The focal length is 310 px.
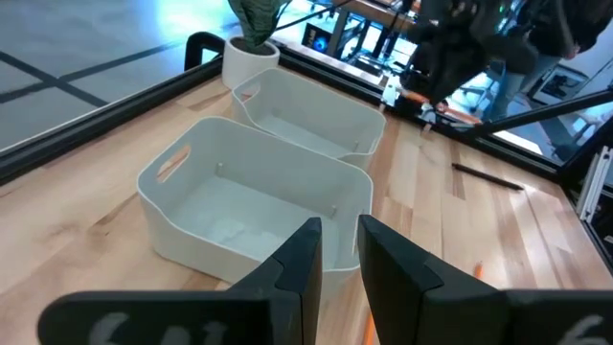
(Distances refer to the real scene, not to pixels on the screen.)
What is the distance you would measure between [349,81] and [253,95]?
0.34 metres

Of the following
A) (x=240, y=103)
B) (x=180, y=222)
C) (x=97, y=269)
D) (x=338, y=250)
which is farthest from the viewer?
(x=240, y=103)

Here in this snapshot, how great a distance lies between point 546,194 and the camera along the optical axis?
23.82 inches

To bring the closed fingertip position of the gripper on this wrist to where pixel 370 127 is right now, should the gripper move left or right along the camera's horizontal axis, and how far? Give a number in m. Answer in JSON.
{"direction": "right", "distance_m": 0.084}

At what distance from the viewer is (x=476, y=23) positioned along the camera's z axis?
0.38 meters

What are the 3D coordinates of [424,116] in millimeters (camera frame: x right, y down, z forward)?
(247, -127, 665)

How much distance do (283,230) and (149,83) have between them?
203.0 centimetres

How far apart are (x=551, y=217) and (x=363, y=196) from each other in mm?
423

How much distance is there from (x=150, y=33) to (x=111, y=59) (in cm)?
64.2

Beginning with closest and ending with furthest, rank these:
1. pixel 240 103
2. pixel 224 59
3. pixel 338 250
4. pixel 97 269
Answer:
1. pixel 97 269
2. pixel 338 250
3. pixel 240 103
4. pixel 224 59

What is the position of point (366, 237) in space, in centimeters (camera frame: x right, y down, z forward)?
(1.7, 1.8, 9.2)

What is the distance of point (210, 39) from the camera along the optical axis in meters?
0.59

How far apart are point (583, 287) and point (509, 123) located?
1.065ft

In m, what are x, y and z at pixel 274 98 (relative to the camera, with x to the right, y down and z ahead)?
(-0.057, -0.124, 0.499)

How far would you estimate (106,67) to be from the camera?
1996 millimetres

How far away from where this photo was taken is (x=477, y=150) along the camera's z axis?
26.10 inches

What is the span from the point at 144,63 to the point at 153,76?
0.620 feet

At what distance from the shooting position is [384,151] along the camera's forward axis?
0.55 m

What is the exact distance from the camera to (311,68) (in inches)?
27.60

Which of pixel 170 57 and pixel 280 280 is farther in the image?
pixel 170 57

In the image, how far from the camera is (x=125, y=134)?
0.39 m

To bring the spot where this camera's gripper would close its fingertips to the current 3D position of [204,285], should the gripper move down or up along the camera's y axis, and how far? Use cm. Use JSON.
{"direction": "down", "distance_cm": 7.9}

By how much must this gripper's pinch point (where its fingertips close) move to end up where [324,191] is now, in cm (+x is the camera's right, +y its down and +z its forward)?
(0.7, -0.1, 25.7)

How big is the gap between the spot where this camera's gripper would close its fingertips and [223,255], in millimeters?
176

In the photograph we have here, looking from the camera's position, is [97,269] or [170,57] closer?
[97,269]

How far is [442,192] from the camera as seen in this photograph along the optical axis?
1.652ft

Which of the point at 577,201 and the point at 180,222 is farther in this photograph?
the point at 577,201
